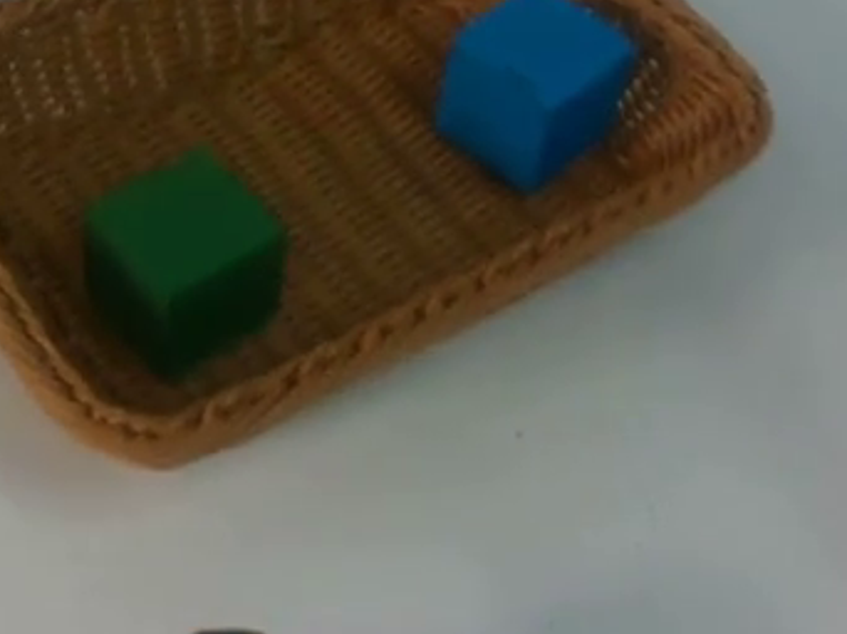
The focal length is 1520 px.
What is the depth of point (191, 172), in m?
0.513
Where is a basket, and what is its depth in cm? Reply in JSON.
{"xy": [281, 35], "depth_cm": 61.7}
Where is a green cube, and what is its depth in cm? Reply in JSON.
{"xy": [186, 251], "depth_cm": 49.2}
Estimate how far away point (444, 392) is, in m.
0.546
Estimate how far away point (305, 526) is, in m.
0.509
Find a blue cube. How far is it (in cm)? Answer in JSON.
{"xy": [538, 73], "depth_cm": 55.2}
